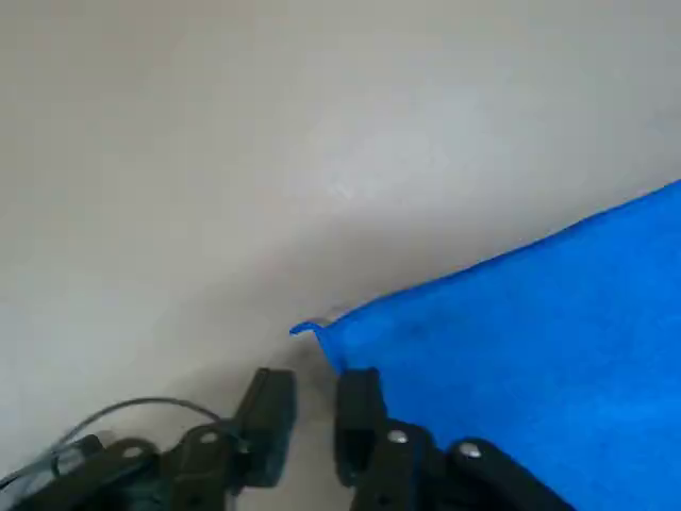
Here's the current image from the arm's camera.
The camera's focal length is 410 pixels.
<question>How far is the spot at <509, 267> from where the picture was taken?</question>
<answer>Close to 21.1 centimeters.</answer>
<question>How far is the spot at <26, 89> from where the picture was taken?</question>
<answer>Close to 23.9 centimeters.</answer>
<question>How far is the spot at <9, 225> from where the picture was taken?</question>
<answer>Close to 24.8 centimeters.</answer>
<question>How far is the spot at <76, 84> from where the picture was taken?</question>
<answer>Close to 23.5 centimeters.</answer>
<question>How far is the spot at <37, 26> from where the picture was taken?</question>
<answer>Close to 23.5 centimeters.</answer>
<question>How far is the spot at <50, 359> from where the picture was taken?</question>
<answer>Close to 25.3 centimeters.</answer>
